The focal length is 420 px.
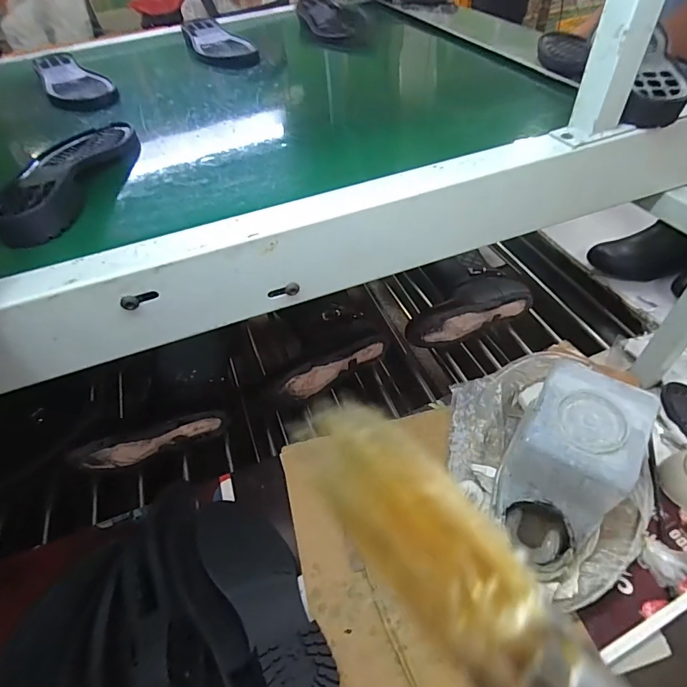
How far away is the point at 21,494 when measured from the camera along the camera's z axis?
2.182 ft

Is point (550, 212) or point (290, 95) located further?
point (290, 95)

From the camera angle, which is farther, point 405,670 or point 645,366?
point 645,366

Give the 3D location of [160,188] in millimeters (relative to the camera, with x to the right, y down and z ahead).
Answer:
(-181, -154, 421)

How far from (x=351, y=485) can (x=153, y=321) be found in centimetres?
30.8

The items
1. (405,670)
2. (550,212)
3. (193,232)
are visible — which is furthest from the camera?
(550,212)

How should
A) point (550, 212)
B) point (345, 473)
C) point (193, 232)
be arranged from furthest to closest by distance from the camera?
1. point (345, 473)
2. point (550, 212)
3. point (193, 232)

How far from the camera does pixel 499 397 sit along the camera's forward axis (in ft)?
1.879

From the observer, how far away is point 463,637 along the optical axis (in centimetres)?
40.8

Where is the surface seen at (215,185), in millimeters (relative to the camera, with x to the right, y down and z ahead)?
(-126, -155, 417)

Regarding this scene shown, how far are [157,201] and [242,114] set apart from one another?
210mm

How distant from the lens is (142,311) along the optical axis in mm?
349

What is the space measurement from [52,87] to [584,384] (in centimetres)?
83.3

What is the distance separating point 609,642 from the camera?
1.365 feet

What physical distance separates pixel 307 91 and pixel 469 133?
235 millimetres

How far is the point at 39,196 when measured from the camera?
1.244 feet

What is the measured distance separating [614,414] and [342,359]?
37.2cm

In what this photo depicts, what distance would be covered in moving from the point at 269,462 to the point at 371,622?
227 millimetres

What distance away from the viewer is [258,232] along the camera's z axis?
1.108 feet

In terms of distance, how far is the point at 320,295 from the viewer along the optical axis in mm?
408

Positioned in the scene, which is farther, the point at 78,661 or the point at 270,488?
the point at 270,488

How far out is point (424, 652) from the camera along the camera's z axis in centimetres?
40.5

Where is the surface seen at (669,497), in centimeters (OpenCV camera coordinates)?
(38.6, 18.2, 50.2)
